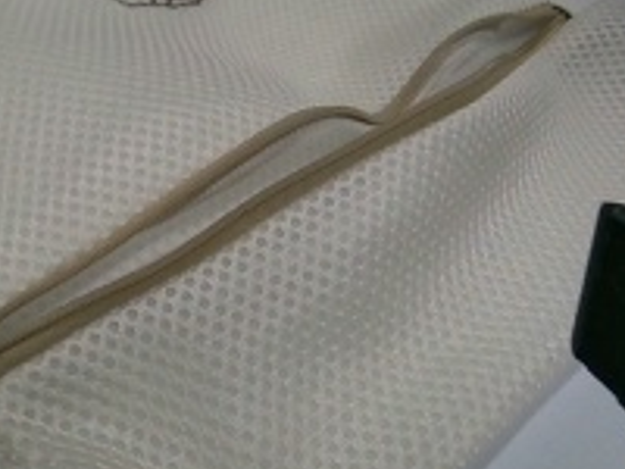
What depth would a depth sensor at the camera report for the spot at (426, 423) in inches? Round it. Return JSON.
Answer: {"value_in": 6}
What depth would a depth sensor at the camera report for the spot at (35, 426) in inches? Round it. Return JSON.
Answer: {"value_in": 5}
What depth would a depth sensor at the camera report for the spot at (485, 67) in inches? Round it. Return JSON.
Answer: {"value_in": 10}
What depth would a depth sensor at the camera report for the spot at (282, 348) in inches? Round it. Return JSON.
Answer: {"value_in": 6}
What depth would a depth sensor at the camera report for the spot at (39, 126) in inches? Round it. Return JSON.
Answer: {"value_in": 7}
